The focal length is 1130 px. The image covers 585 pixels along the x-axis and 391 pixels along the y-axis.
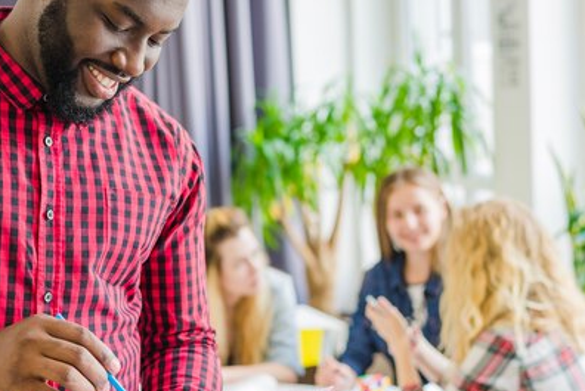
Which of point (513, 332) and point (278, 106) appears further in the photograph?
point (278, 106)

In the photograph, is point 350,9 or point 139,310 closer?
point 139,310

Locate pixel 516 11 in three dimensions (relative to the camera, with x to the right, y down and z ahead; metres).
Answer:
(0.89, -0.73, 4.53)

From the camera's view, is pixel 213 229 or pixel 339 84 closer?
pixel 213 229

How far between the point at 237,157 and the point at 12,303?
4638 millimetres

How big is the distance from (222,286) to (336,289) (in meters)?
2.42

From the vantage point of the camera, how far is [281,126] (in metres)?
5.52

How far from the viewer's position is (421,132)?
512 centimetres

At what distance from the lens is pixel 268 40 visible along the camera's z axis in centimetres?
589

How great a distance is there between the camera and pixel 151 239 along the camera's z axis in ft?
4.47

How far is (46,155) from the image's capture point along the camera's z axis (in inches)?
50.2

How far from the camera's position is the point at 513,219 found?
109 inches

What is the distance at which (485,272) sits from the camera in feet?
8.83

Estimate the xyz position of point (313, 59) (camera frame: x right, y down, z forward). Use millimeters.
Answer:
(117, -746, 6221)

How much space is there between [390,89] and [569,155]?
39.5 inches

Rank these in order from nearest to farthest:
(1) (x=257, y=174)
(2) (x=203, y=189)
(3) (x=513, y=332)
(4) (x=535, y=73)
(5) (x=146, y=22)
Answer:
(5) (x=146, y=22)
(2) (x=203, y=189)
(3) (x=513, y=332)
(4) (x=535, y=73)
(1) (x=257, y=174)

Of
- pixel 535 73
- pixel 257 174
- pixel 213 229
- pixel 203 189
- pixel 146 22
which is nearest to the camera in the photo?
pixel 146 22

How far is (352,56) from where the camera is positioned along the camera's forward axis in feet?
20.5

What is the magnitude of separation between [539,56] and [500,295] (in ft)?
6.77

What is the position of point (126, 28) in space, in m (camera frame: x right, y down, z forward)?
(-0.18, -0.18, 1.23)

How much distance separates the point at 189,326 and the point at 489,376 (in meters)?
1.31

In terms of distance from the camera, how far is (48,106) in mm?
1273

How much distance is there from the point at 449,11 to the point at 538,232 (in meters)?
3.11
